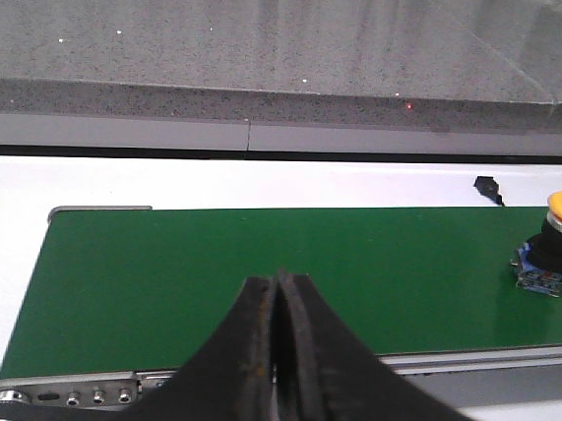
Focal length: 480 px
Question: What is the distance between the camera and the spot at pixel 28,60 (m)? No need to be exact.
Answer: about 0.54 m

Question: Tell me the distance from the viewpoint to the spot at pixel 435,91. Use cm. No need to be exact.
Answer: about 60 cm

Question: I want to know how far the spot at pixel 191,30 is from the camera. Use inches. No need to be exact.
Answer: about 26 in

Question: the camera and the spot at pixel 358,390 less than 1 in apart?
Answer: no

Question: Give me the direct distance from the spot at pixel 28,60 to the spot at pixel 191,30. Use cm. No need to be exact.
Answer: about 22 cm

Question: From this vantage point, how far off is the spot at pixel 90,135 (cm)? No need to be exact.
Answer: about 56 cm

